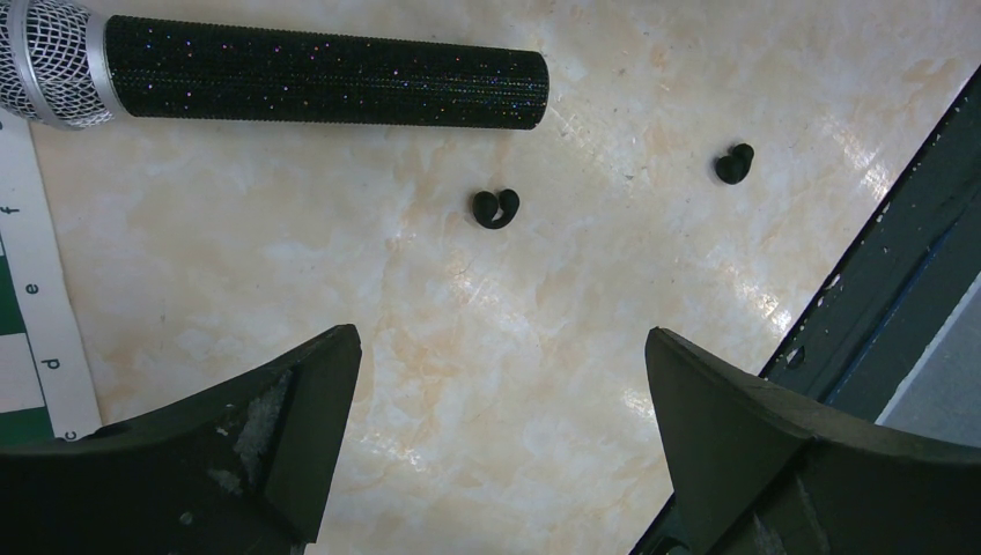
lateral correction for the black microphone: Left.
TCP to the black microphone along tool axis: 10.0 centimetres.
